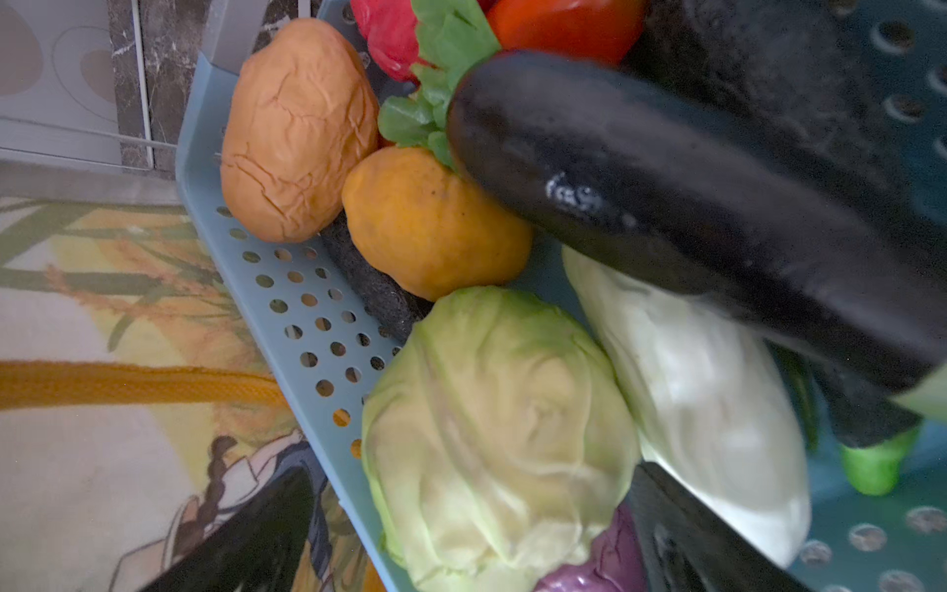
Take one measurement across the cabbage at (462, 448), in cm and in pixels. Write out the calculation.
Physical size ≈ 8.0 cm
Opposite edges: (366, 476), (625, 403)
Size in pixels = √((625 - 366)² + (476 - 403)²) = 269 px
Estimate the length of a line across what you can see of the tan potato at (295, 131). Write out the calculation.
Physical size ≈ 8.7 cm
Opposite edges: (240, 222), (350, 44)
Size in pixels = √((350 - 240)² + (222 - 44)²) = 209 px
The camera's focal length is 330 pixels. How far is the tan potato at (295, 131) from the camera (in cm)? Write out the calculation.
Distance from the camera = focal length · physical size / size in pixels = 330 · 8.7 / 209 = 13.7 cm
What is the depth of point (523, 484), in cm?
8.2
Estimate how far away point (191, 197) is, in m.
0.17
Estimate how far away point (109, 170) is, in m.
0.46
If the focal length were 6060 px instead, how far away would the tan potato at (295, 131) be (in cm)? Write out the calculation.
Distance from the camera = focal length · physical size / size in pixels = 6060 · 8.7 / 209 = 252.3 cm
